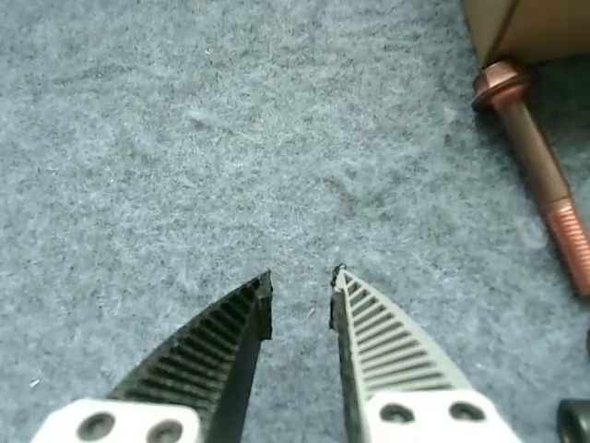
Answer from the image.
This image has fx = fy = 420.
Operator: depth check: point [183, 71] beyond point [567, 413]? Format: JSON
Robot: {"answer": true}
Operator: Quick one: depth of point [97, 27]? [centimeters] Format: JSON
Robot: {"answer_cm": 18.0}
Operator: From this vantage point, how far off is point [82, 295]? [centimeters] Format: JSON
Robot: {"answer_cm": 15.7}
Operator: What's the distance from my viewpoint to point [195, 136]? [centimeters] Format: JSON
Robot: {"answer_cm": 16.0}
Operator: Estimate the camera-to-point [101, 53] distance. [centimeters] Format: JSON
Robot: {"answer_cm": 17.7}
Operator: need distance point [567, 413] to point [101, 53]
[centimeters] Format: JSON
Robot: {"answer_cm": 20.8}
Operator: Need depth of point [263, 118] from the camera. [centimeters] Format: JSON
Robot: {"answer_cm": 15.5}
